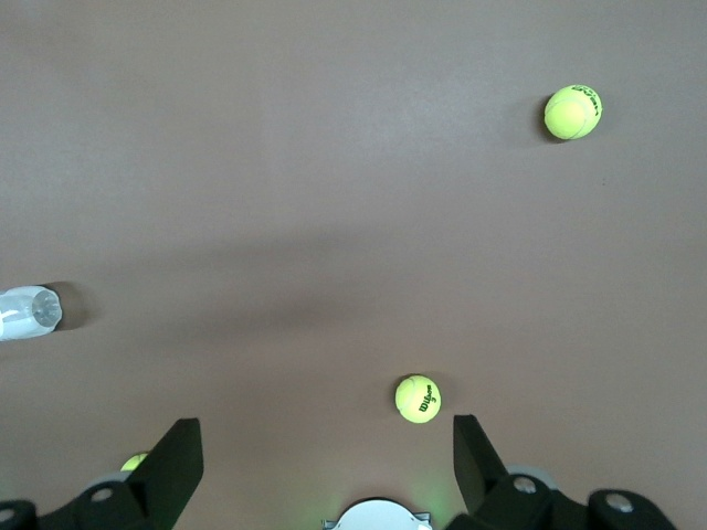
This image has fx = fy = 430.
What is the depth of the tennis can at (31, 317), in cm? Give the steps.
Actual span ≈ 7.3 cm
Edge pixels: (31, 286), (31, 337)
Span in the image = 337 - 286 = 51 px
Distance = focal length * actual span / span in the image = 430 * 7.3 / 51 = 61.5 cm
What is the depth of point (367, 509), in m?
0.71
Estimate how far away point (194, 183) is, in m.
0.61
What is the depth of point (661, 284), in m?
0.64
